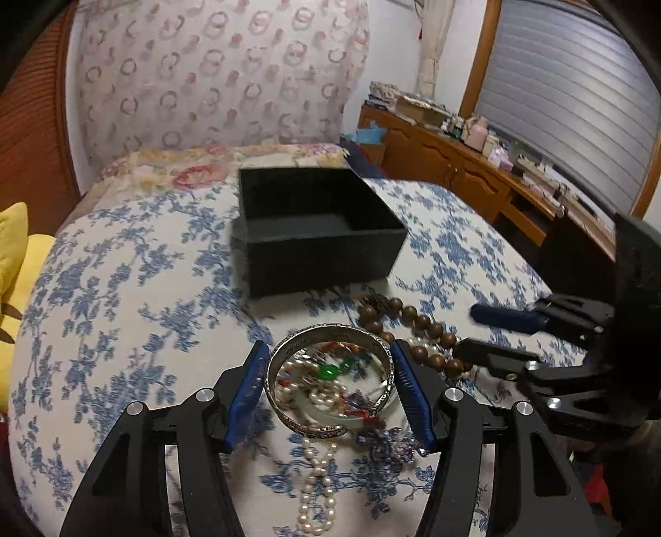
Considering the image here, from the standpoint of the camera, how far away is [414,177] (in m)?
1.592

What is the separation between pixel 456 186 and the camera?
1308 mm

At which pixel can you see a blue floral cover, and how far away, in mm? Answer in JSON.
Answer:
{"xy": [124, 289], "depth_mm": 171}

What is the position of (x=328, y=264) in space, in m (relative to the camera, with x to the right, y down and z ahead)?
(-0.001, -0.013, 0.193)

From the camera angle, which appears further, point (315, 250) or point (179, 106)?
point (179, 106)

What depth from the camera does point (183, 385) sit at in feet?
0.443

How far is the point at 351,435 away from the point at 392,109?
2.119 m

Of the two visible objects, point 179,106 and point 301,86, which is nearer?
point 179,106

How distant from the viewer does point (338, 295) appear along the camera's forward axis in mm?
213

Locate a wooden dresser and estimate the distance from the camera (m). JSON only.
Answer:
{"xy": [475, 165], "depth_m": 1.152}

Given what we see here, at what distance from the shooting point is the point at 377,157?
1.764m

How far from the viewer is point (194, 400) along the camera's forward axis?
0.069 m

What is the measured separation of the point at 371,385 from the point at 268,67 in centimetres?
209.3

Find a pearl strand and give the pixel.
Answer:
[318, 488]

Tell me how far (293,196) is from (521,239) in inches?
52.61

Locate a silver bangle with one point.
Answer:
[331,333]

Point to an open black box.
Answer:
(314, 231)

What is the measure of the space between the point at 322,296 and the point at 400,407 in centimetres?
10.7

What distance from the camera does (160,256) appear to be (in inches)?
8.12

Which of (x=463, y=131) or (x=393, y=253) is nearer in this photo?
(x=393, y=253)

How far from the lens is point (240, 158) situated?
1060 mm

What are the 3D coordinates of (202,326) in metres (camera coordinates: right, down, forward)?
(-0.094, 0.033, 0.168)
